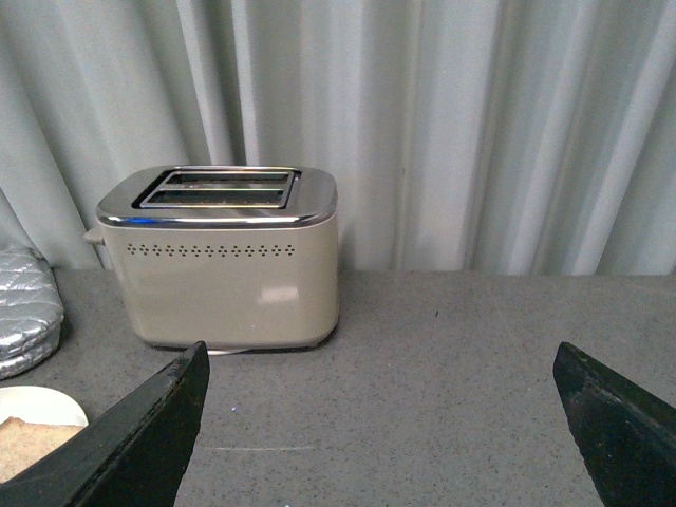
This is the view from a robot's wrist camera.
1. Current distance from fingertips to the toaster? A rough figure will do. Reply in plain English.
From the end effector fingertips to the toaster it is 13 inches.
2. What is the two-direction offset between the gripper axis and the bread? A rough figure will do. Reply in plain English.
You point straight at the bread after moving 12 inches left and 11 inches down.
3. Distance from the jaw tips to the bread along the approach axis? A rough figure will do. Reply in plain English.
To be level with the bread, the gripper must still advance 7 inches.
